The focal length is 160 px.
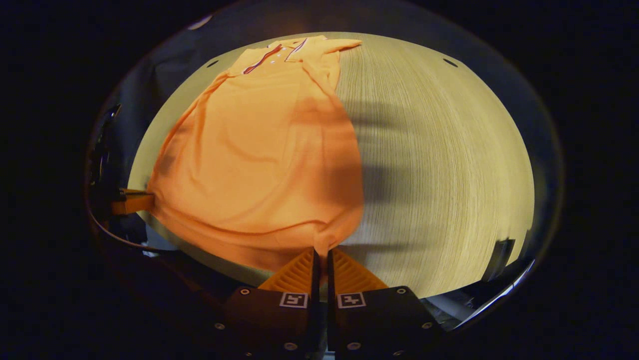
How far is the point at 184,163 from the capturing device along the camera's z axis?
0.164 meters

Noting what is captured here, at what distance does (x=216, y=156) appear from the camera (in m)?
0.163

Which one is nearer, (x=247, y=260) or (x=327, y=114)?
(x=247, y=260)

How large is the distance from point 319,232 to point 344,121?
0.128 meters

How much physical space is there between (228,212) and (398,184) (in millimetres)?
171

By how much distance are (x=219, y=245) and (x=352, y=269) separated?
142mm

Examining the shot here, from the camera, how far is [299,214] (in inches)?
5.40

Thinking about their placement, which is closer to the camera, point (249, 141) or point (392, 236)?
point (392, 236)

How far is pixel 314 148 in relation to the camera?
0.494ft

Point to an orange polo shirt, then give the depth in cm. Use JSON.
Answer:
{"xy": [259, 150], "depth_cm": 15.8}

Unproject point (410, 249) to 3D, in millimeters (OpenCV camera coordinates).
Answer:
(86, 70, 122)

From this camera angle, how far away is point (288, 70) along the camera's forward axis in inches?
7.67

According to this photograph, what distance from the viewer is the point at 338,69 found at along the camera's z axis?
0.190m

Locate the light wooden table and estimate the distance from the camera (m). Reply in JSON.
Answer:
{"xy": [439, 160], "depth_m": 0.138}

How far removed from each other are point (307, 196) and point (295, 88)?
166 mm

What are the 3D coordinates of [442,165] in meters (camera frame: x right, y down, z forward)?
(0.134, -0.024, 0.136)

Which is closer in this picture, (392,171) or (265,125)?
(392,171)

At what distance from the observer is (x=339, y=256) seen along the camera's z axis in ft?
0.375

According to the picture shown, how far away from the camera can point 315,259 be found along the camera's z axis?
4.48 inches
